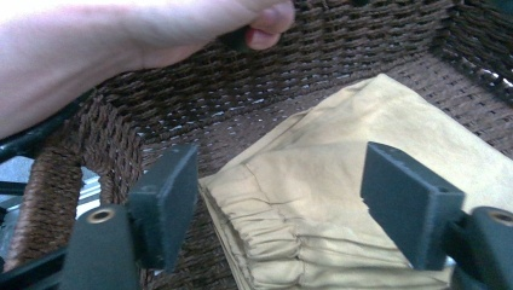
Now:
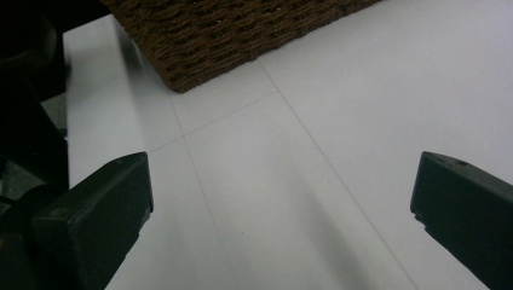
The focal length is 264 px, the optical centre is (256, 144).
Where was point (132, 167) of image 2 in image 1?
on the gripper
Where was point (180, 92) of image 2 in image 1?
out of view
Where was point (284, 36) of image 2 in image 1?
out of view
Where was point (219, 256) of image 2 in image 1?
out of view
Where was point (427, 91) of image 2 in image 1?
out of view
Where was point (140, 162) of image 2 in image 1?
on the gripper
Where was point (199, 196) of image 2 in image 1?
out of view
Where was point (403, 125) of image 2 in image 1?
out of view
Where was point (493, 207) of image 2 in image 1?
on the gripper
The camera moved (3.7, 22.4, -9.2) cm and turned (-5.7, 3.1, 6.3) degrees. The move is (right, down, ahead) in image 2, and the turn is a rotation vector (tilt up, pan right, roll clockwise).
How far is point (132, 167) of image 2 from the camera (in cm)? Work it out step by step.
Match in image 1: it moves with the camera, so can't triangulate
Depth ~ 7.8 cm
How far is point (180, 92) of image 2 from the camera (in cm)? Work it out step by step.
Match in image 1: out of view, so can't triangulate
Depth ~ 25.4 cm
